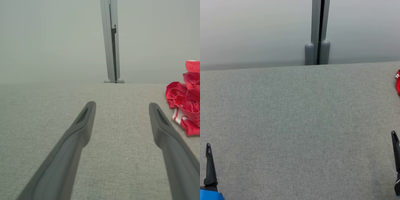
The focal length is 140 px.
From the camera's viewpoint, the closer of point [173, 108] and point [186, 137] is point [186, 137].
From the camera's viewpoint, the closer of point [6, 50] and point [95, 57] is point [95, 57].
From the camera's viewpoint, the closer of point [95, 92] and point [118, 154] is point [118, 154].
The distance between the lens and point [179, 33] is 52.7 centimetres.
distance from point [118, 154] to point [6, 50] is roughly 85.8 centimetres
The distance from point [179, 33] to point [95, 92] is 46.2 centimetres.
